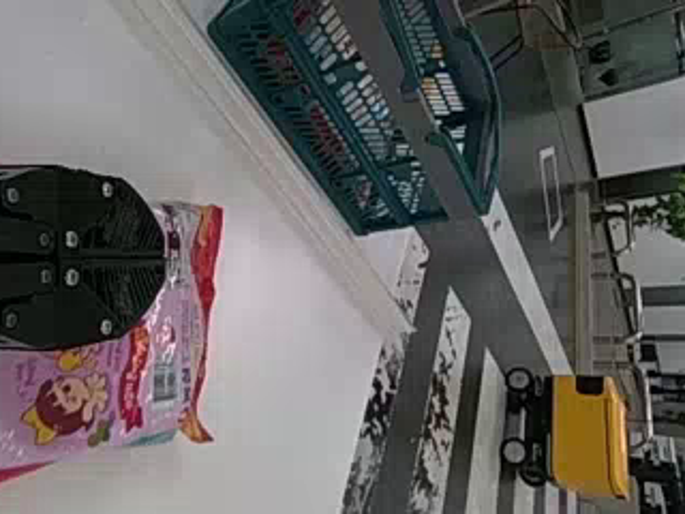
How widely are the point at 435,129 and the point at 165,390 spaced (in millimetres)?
320

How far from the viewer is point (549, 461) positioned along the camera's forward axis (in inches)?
126.55

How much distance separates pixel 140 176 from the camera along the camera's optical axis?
0.34 meters

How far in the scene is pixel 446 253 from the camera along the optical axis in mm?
2864

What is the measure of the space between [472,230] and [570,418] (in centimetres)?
142.5

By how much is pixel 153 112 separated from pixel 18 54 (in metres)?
0.10

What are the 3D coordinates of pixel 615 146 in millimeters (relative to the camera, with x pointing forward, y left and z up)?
(9491, -5349, 2176)

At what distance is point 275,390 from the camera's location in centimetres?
44.0

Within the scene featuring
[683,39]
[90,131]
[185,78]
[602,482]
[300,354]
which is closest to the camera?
[90,131]

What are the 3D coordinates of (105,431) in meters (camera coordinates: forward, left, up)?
(0.243, 0.129, -0.095)

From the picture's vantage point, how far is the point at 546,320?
5.03m

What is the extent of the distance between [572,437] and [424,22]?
10.878 ft

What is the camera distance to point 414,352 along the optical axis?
7.780 feet

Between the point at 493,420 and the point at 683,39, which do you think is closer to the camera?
the point at 493,420

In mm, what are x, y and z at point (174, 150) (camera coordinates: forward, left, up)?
(372, 138, 87)

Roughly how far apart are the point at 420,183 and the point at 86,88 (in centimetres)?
35.8

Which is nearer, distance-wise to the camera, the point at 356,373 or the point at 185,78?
the point at 185,78

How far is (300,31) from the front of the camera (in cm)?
40.3

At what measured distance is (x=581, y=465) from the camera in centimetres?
310.1

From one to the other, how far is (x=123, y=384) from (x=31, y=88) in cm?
19.9

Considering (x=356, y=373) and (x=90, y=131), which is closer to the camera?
(x=90, y=131)

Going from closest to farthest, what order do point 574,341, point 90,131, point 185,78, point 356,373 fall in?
point 90,131
point 185,78
point 356,373
point 574,341

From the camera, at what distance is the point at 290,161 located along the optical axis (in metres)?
0.43
